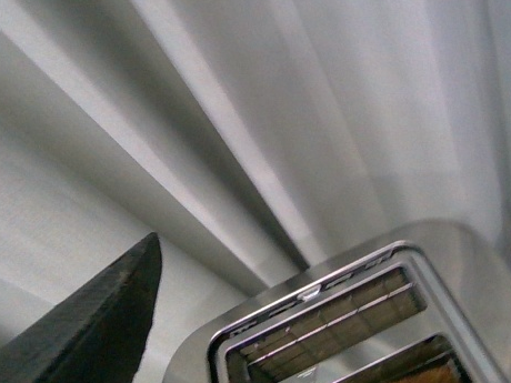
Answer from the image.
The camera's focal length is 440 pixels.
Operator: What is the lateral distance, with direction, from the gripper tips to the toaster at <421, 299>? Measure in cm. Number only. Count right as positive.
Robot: 7.4
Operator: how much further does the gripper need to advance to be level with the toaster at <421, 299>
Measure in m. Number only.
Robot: 0.118
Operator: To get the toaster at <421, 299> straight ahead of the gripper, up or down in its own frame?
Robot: down
